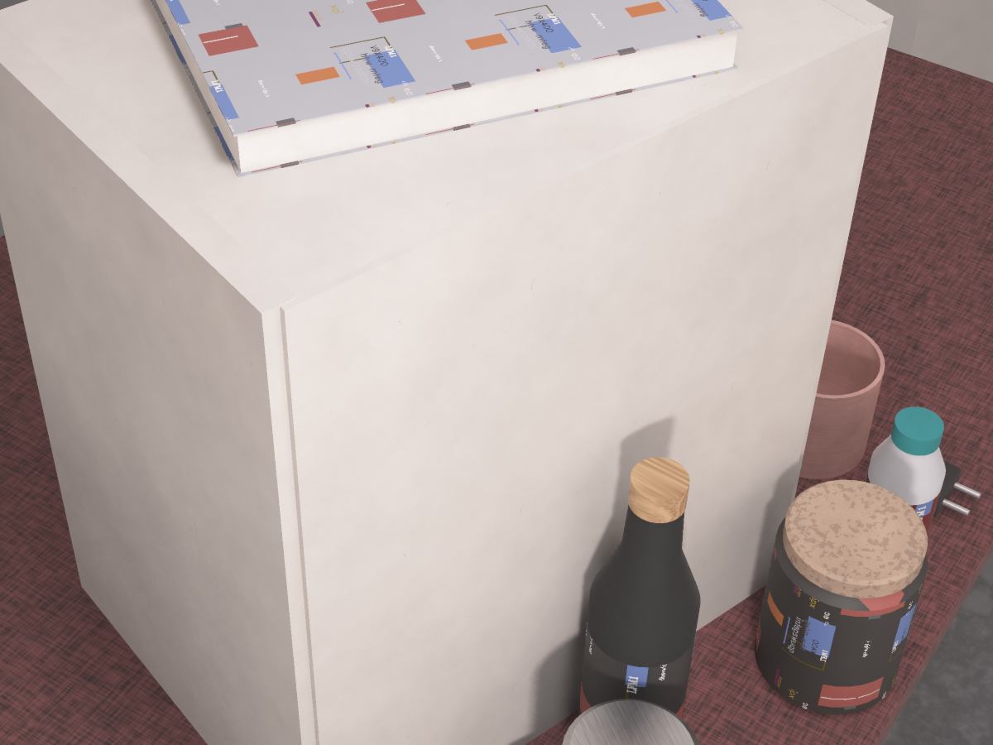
Of the bottle at x=645, y=599 and pixel x=899, y=355, the camera is closer to the bottle at x=645, y=599.
The camera sees the jar at x=841, y=596 at a depth of 98.1 centimeters.
Between pixel x=803, y=495 and pixel x=582, y=340, the more distant from the lens is pixel x=803, y=495.
